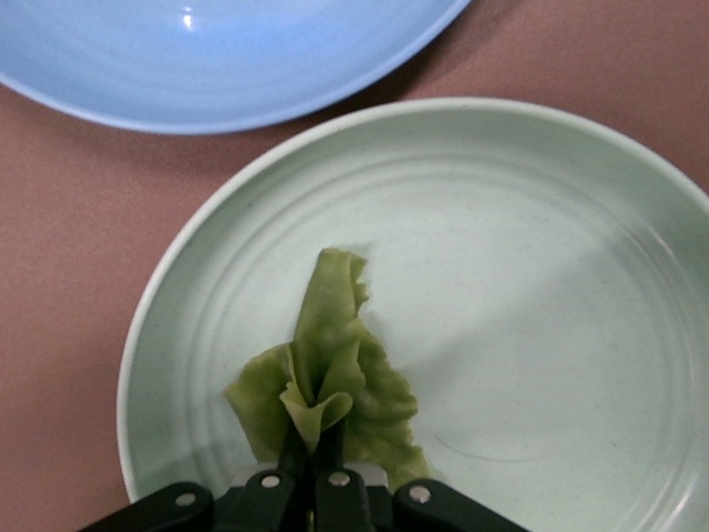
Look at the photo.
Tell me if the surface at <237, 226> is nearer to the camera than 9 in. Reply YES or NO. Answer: YES
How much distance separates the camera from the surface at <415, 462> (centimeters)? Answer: The depth is 16.0 cm.
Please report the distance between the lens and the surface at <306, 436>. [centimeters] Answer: About 13.8 cm from the camera.
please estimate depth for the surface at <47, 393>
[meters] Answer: Close to 0.170 m.
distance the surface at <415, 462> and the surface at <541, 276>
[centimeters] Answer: roughly 7.2 cm
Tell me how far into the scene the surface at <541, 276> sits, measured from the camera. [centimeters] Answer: About 15.2 cm from the camera.
